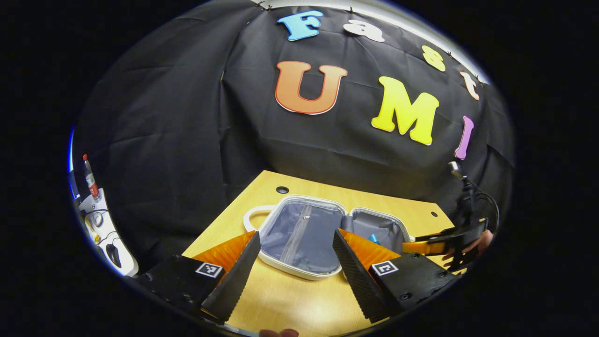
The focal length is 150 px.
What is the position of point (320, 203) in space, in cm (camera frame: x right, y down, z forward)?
(6.8, 11.5, 44.4)

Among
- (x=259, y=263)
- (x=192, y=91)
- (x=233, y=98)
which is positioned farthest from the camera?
(x=233, y=98)

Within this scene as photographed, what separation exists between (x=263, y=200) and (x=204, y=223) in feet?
1.59

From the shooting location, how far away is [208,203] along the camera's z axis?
646 mm

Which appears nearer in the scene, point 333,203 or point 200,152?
point 333,203

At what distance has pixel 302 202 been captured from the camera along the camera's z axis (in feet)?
1.44

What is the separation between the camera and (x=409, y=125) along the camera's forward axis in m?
0.51

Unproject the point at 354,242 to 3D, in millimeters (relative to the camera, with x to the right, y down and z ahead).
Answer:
(49, 71, 109)

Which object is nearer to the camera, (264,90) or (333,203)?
(333,203)

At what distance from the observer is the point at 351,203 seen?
0.57 meters

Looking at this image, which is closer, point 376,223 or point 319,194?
point 376,223

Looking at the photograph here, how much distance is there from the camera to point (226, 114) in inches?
23.26

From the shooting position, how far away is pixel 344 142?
60.3cm

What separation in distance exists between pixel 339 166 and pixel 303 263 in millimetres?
497

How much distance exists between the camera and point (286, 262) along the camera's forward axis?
0.798ft

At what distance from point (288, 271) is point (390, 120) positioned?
69.8 cm

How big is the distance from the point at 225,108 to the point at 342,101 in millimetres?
525

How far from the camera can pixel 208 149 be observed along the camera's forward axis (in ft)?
1.92

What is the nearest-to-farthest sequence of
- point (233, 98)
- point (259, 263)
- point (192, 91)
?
point (259, 263)
point (192, 91)
point (233, 98)

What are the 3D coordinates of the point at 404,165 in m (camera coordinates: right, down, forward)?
(0.509, -0.024, 0.587)

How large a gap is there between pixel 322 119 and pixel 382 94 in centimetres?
30.5

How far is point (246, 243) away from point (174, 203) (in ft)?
2.28

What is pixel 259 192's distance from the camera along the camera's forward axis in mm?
527
